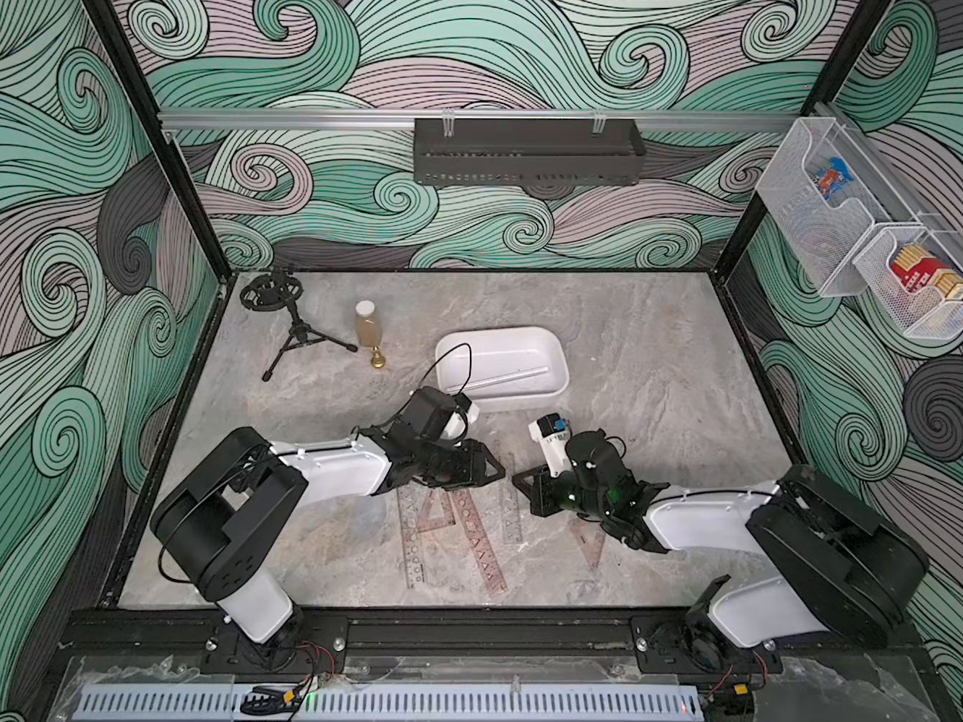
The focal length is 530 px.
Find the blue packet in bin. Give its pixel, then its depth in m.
(837, 173), 0.848 m
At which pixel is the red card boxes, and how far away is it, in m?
(916, 267), 0.673 m
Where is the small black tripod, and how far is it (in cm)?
(270, 291), 87.4 cm
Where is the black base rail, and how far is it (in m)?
(319, 635), 0.751 m
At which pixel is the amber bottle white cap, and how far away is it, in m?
(369, 318), 1.036 m
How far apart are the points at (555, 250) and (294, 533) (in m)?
0.812
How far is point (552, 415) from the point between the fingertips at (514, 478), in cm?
14.5
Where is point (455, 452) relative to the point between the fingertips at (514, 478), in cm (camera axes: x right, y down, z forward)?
-10.2, -6.9, -9.8
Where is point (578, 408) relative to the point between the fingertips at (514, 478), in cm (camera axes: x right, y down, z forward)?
13.5, -9.8, 11.0
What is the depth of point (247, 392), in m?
1.026
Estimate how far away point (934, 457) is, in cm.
74.0
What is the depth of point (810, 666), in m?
0.727
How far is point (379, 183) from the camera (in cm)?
110.5
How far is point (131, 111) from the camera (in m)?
0.935
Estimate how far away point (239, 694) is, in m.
0.715
